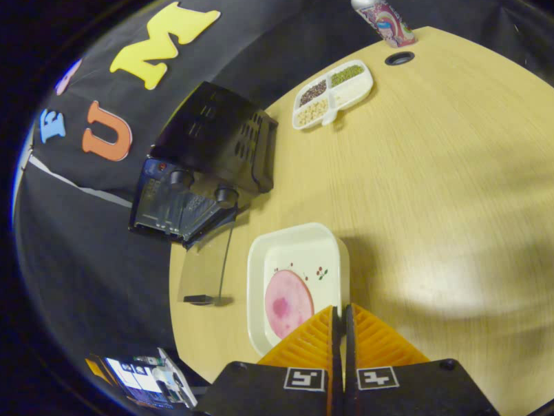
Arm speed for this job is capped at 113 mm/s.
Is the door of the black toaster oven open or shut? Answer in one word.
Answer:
Open
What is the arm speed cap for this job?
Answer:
113 mm/s
i need the depth for the wooden table at (461,196)
Use centimetres. No need to be exact.
Answer:
approx. 13 cm
Given the divided snack tray at (332,93) and the white square plate at (296,255), return the one closer to the camera.
Answer:
the white square plate
Compute the depth of the black electric oven at (206,162) in camera coordinates. Use centimetres. No need to be exact.
Answer:
approx. 29 cm
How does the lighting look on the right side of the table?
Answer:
Bright, with a glare reflection
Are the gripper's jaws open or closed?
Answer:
The gripper looks closed or almost closed, with its two fingers close together.
